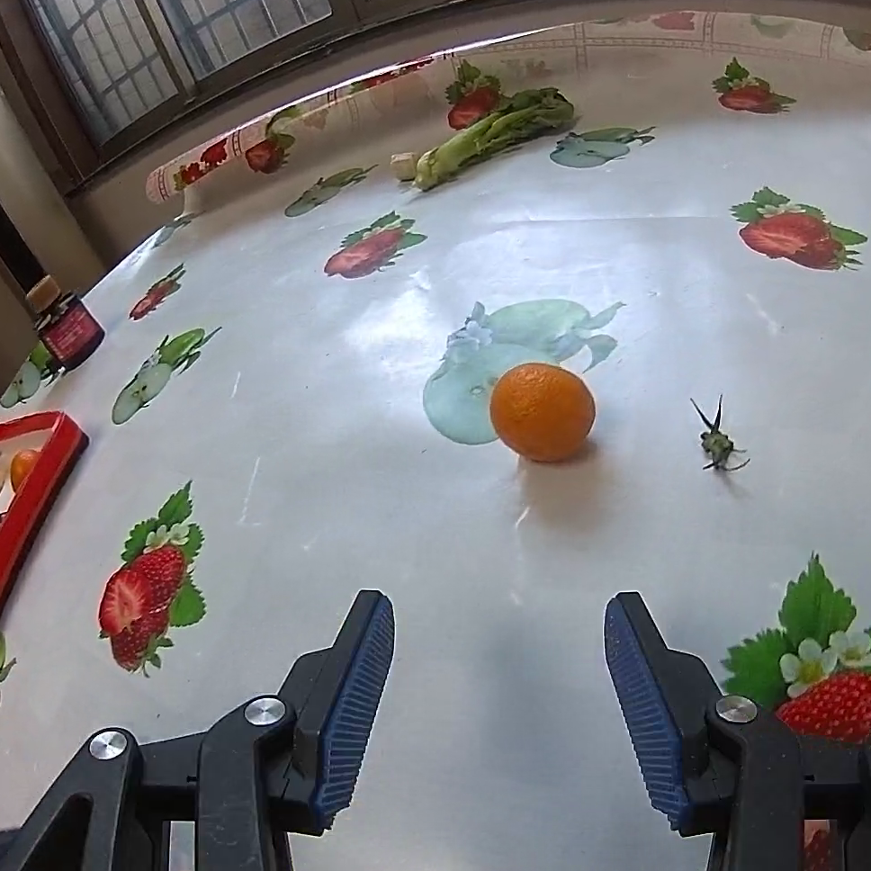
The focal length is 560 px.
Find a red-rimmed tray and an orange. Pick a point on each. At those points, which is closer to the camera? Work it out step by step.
Red-rimmed tray: pixel (58, 441), depth ≈ 28.5 cm
Orange: pixel (543, 408), depth ≈ 17.9 cm
Comparison: 17.9 < 28.5
Answer: orange
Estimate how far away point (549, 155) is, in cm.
38.5
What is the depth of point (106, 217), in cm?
161.4
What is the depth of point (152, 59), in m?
1.294
